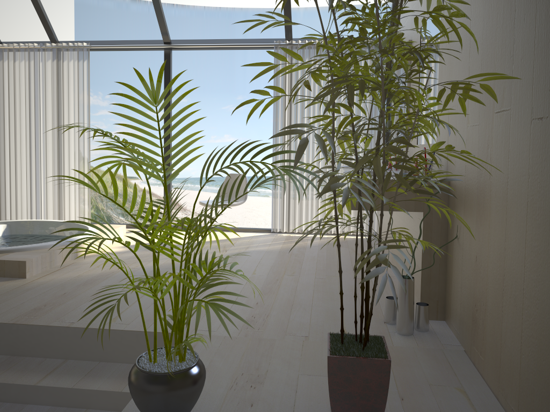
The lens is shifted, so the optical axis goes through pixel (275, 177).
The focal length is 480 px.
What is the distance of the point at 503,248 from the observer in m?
1.77

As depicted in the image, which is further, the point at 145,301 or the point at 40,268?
the point at 40,268

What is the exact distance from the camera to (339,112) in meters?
1.47

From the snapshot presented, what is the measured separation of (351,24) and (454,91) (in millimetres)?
14417

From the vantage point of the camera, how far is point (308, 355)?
2.14 metres

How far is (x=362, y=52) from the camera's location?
4.42ft

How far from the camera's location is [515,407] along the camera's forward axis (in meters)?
1.62

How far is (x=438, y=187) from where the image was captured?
1478 mm

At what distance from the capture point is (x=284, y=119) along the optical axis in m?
5.12

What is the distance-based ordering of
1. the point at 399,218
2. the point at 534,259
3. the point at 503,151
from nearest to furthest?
1. the point at 534,259
2. the point at 503,151
3. the point at 399,218

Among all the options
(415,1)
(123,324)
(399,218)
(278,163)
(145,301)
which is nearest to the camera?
(123,324)

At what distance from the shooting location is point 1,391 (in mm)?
2203

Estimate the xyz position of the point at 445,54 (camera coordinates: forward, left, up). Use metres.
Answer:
(2.73, -0.98, 0.71)

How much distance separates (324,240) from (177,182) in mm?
11148

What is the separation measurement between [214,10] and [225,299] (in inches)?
595

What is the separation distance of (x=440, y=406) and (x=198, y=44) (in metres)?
4.39

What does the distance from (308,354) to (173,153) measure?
13723 millimetres

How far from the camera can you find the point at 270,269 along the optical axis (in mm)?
3705

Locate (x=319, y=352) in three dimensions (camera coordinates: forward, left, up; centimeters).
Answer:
(218, -20, -80)

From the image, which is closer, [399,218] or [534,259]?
[534,259]

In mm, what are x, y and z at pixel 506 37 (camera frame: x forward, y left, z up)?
(1782, -869, 526)

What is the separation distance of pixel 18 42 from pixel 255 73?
408 inches

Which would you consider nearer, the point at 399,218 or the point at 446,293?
the point at 446,293
